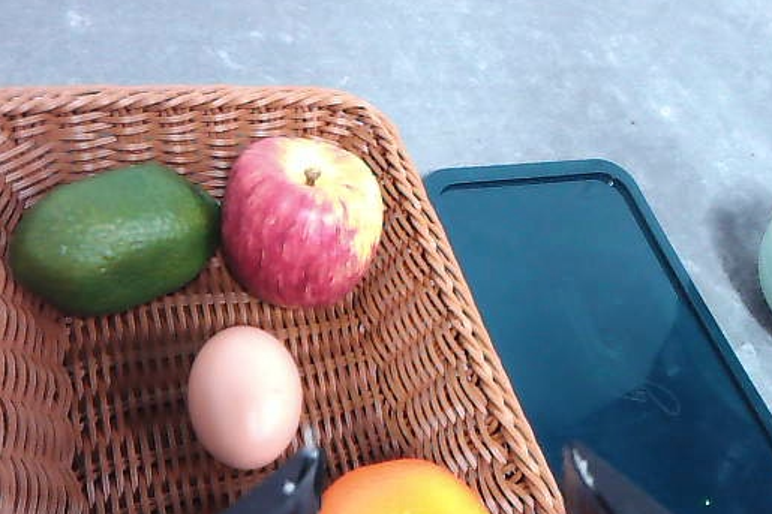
For a 160 mm opening, is the apple at (302, 221) narrow enough?
[A] Yes [B] No
Answer:
A
How wide does the egg at (245, 397) measure?
[A] 22 mm [B] 43 mm
Answer:
B
I'm about to grab the green avocado at (116, 237). How wide is it?
[A] 55 mm [B] 39 mm
Answer:
A
Range to the apple at (302, 221)?
[A] 145 mm [B] 539 mm [C] 1041 mm [D] 279 mm
Answer:
D
